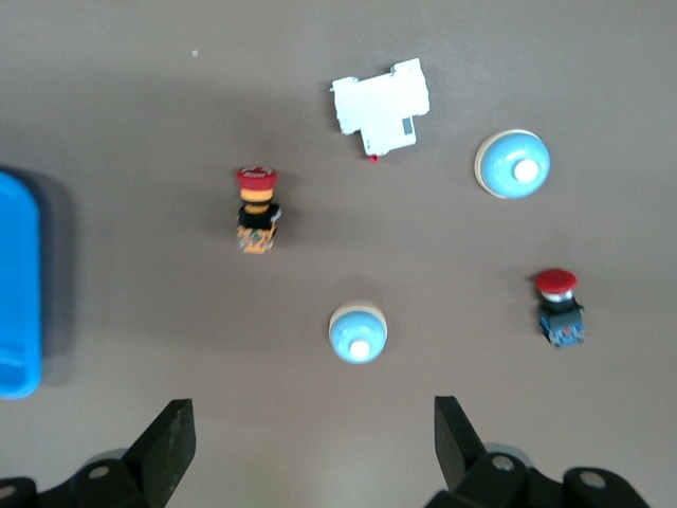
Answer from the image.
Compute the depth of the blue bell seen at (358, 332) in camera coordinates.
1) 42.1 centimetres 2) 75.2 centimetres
1) 42.1 centimetres

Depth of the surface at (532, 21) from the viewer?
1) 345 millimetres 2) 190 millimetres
1) 345 millimetres

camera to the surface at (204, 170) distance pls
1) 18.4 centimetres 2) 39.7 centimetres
2) 39.7 centimetres

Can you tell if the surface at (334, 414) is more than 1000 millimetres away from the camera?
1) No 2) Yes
1) No

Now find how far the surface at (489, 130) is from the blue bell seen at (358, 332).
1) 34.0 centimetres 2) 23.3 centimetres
2) 23.3 centimetres

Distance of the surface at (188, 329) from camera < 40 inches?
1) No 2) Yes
2) Yes

